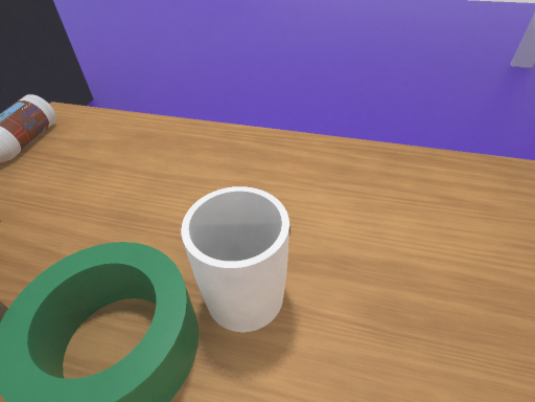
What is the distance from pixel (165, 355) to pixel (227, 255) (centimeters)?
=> Approximately 9.6 cm.
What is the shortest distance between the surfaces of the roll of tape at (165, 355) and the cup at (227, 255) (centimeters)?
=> Approximately 0.8 cm.
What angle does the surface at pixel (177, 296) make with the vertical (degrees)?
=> Approximately 90°.
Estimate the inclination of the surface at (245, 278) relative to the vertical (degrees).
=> Approximately 0°.
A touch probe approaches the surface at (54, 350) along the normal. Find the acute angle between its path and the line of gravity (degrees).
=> Approximately 90°.
